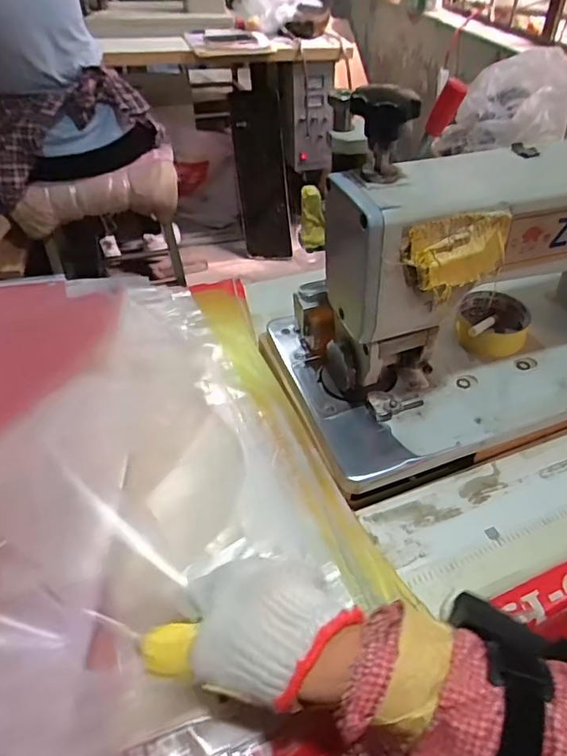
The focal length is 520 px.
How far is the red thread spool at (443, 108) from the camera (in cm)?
41.0
